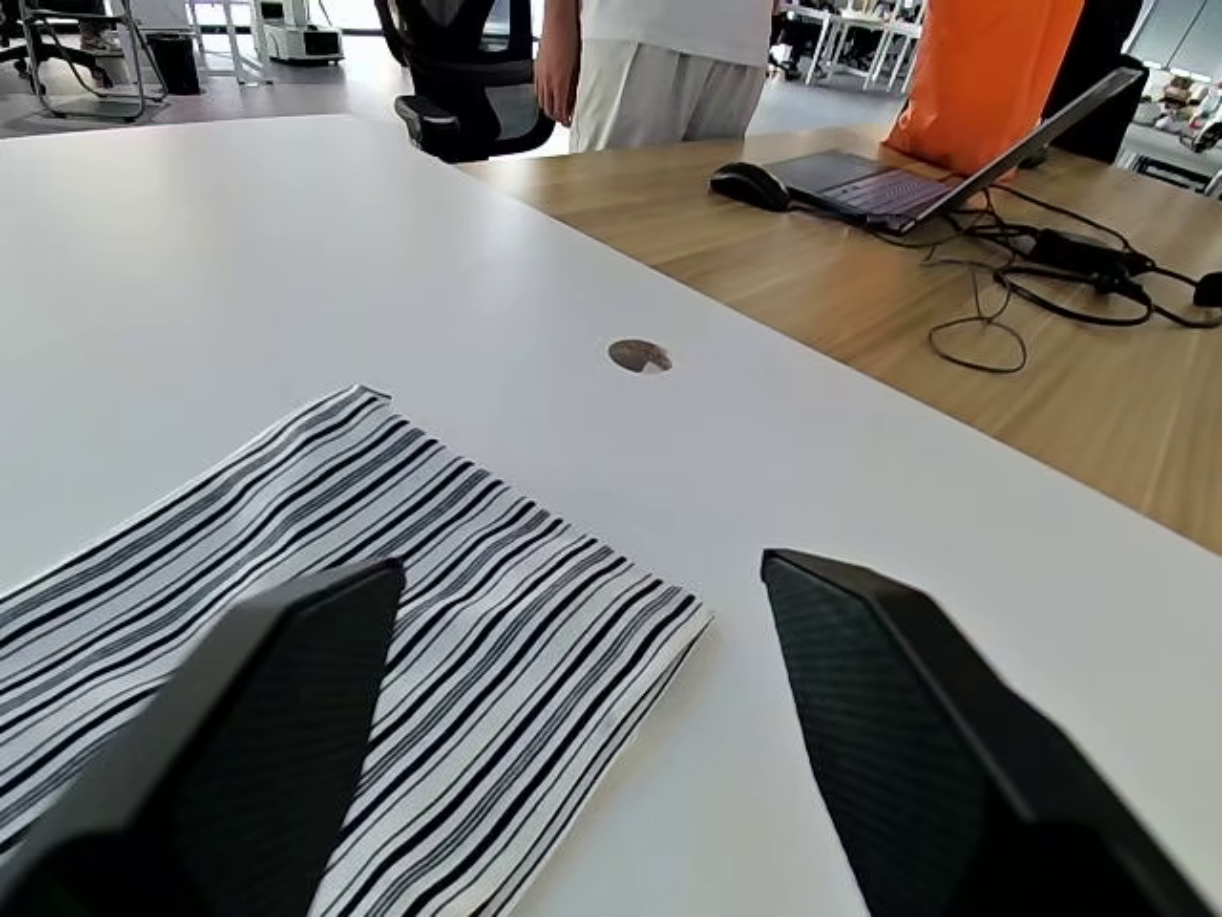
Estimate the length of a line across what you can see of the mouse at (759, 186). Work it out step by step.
True span ≈ 9.1 cm
Edge pixels: (717, 171), (788, 197)
Span in the image = √((788 − 717)² + (197 − 171)²) = 76 px
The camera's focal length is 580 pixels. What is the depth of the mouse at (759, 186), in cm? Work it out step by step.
Depth = focal length × true span ÷ span in the image = 580 × 9.1 ÷ 76 = 69.4 cm
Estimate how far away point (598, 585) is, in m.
0.252
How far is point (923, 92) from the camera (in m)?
0.894
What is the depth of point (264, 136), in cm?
60.2
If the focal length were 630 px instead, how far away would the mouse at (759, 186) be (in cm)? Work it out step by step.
Depth = focal length × true span ÷ span in the image = 630 × 9.1 ÷ 76 = 75.4 cm
